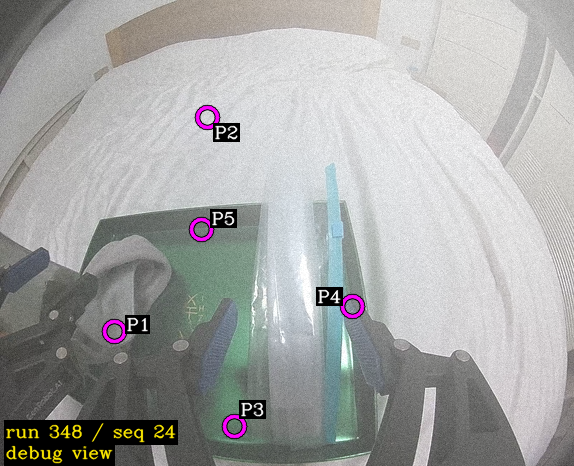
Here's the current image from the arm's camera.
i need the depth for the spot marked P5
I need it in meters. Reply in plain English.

Seen from the camera, the spot marked P5 lies at a depth of 0.225 metres.

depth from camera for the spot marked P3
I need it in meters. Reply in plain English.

Seen from the camera, the spot marked P3 lies at a depth of 0.133 metres.

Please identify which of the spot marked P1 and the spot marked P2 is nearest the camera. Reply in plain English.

Of the spot marked P1 and the spot marked P2, nearest the camera position is the spot marked P1.

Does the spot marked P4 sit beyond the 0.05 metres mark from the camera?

Yep.

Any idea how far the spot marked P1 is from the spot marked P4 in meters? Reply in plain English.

The spot marked P1 and the spot marked P4 sit about 0.177 metres from each other.

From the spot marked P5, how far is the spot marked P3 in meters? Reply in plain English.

The 3D distance between the spot marked P5 and the spot marked P3 comes to 0.196 metres.

